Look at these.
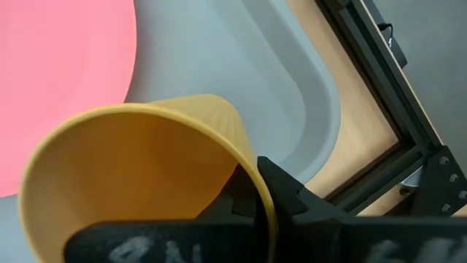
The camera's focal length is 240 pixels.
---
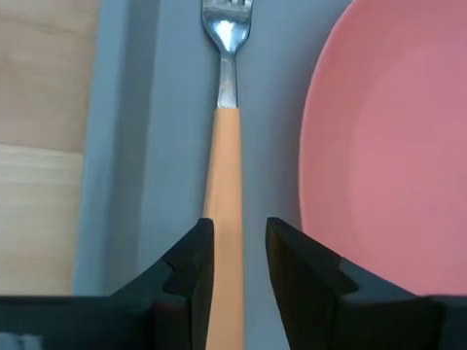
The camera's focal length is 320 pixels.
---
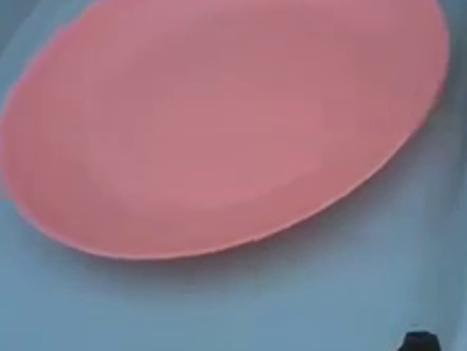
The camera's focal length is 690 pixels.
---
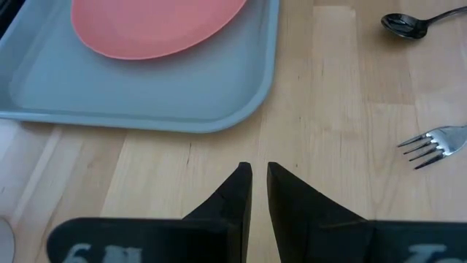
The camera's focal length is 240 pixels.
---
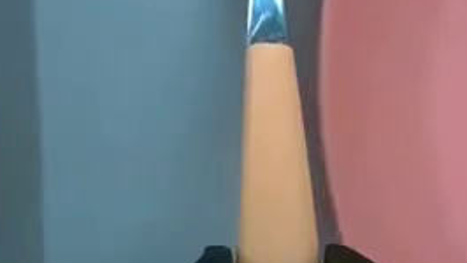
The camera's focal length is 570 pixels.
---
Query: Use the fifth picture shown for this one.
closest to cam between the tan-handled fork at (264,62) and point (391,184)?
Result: tan-handled fork at (264,62)
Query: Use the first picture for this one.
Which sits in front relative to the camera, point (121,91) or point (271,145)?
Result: point (121,91)
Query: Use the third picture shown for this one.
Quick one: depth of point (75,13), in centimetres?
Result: 53.7
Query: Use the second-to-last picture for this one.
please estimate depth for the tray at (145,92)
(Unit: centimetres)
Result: 27.2
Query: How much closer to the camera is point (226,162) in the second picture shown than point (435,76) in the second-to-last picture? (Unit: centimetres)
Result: 9.5
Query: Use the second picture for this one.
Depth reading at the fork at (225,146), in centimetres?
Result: 13.5
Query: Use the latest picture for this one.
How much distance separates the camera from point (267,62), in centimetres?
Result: 12.2
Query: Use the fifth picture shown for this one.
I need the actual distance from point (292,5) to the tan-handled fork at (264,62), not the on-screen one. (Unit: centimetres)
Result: 3.9
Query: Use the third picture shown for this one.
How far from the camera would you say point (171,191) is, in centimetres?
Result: 37.2
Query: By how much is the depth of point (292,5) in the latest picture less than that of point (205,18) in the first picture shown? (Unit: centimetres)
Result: 3.6
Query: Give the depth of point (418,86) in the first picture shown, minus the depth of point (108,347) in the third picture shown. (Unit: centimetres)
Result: -11.6
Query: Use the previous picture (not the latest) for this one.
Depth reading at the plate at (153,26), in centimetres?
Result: 31.0
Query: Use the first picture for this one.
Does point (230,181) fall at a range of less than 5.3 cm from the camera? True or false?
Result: False
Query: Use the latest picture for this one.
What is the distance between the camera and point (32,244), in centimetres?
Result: 12.1
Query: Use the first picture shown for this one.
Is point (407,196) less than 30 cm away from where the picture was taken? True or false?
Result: True
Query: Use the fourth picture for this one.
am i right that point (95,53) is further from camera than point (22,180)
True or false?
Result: True
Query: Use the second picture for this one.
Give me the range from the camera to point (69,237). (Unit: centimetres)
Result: 11.6
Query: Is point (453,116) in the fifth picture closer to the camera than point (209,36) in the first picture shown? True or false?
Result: True
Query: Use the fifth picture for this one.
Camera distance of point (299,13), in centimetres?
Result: 15.5
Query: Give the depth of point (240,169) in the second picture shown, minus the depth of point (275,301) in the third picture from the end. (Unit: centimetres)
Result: -16.9
